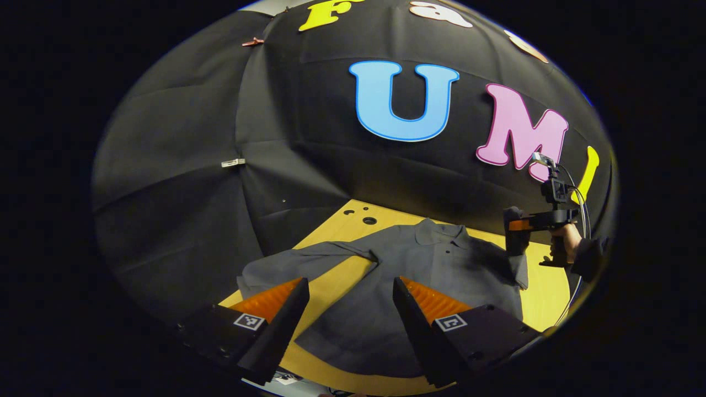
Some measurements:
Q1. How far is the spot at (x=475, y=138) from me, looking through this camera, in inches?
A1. 15.7

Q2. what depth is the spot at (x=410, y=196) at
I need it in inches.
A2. 25.6

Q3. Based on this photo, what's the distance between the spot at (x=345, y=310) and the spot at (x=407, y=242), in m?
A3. 0.331

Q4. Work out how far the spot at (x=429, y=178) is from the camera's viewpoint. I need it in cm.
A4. 55.8

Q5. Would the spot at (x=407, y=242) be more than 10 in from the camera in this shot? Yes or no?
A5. Yes

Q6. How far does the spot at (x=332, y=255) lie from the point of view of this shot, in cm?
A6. 48.6

